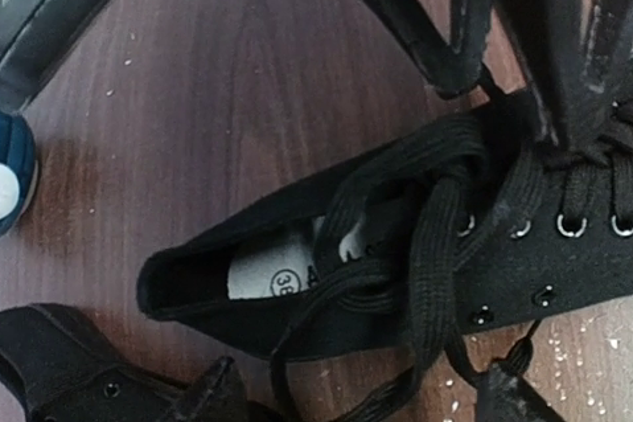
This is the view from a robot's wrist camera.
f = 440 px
Input: If this picture were projected onto a screen, which side would the shoe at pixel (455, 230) be on for the audience in front: left or right?
Output: Right
Input: If the camera swivels sideways, in which direction, right or left, is the shoe lost before it is ever centred?
Output: Left
